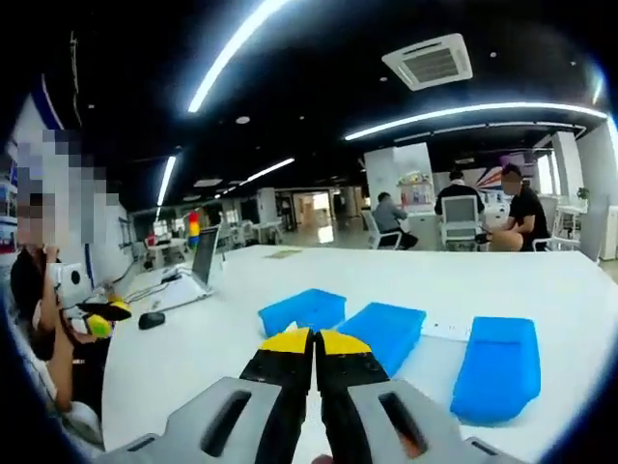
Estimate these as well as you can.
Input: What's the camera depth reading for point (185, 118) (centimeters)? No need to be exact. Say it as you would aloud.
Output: two hundred twenty-eight centimetres
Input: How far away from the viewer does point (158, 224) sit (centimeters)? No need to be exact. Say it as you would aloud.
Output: four hundred fifty-eight centimetres
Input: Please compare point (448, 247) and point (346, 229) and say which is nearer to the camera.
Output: point (448, 247)
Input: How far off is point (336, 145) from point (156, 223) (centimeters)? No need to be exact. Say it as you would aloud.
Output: five hundred twenty-five centimetres
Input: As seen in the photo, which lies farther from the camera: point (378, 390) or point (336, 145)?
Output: point (336, 145)
